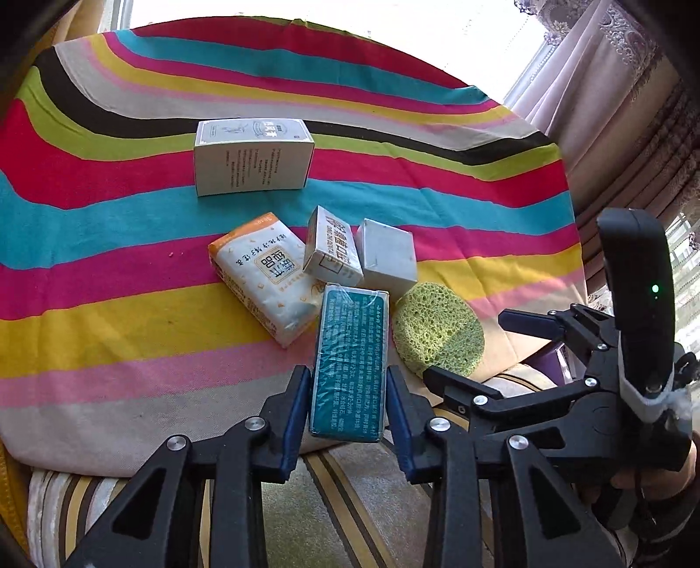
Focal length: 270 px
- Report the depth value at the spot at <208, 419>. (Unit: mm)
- 123 mm
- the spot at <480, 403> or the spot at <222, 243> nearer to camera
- The spot at <480, 403>
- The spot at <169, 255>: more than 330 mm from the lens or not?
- No
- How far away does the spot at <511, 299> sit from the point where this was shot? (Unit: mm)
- 262 mm
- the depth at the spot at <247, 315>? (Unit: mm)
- 159 mm
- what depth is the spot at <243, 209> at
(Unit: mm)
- 198 mm
